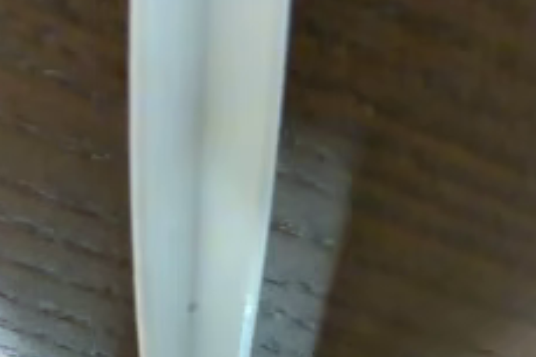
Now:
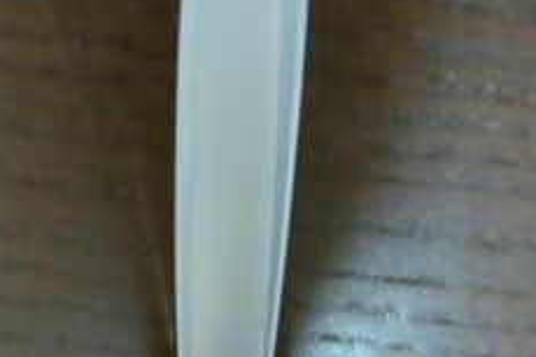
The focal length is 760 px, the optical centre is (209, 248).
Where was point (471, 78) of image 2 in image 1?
out of view
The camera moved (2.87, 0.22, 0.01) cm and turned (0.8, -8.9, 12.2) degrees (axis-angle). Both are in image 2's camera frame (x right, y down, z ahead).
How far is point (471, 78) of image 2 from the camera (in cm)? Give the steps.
Match in image 1: out of view, so can't triangulate
Estimated depth ~ 6.3 cm
